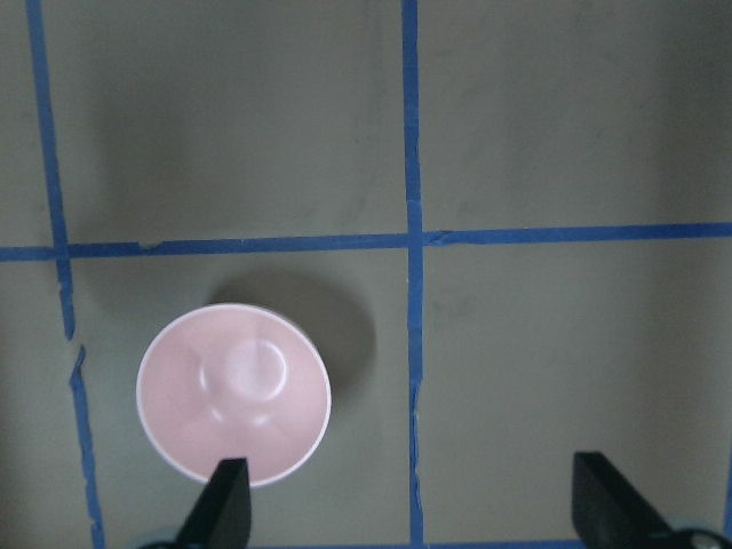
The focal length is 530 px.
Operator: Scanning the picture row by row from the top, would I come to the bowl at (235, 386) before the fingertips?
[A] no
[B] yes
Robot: B
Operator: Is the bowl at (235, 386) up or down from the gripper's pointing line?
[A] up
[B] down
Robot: B
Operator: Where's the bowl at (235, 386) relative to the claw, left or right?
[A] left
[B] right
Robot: A
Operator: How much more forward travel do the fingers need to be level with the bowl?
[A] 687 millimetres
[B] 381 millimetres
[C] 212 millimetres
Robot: C
